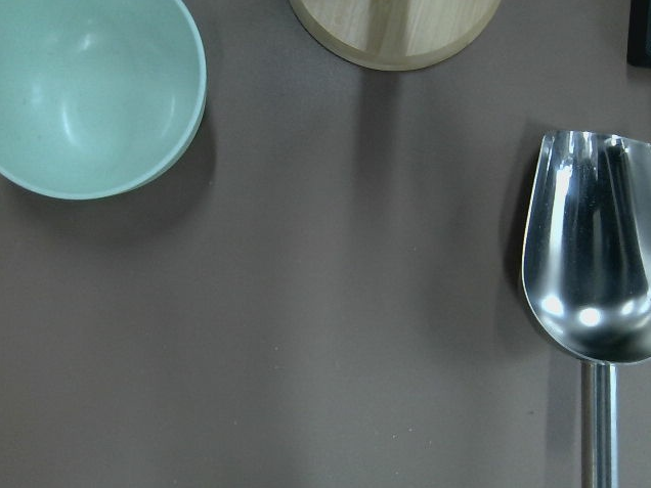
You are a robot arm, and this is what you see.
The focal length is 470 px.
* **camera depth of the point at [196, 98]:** 25.9 centimetres
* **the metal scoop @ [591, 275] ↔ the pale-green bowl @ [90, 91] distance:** 33.6 centimetres
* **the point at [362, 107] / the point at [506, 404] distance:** 21.6 centimetres
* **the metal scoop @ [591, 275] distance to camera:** 29.2 centimetres
